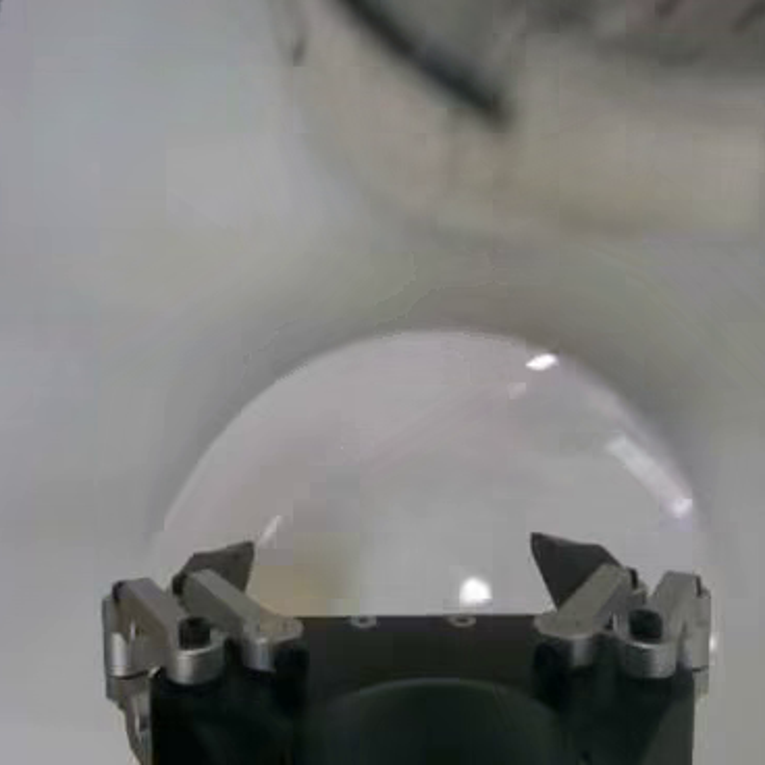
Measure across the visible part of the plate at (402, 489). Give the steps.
Actual size ≈ 27.0 cm
Edge pixels: (193, 476), (675, 470)
Size in pixels = √((675 − 193)² + (476 − 470)²) = 482 px
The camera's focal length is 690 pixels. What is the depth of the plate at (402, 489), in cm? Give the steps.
Distance = focal length × actual size / size in pixels = 690 × 27.0 / 482 = 38.7 cm
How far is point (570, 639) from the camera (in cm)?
15.3
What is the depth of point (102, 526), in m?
0.370
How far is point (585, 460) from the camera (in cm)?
39.2
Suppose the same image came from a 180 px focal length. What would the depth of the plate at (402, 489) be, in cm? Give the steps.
Distance = focal length × actual size / size in pixels = 180 × 27.0 / 482 = 10.1 cm
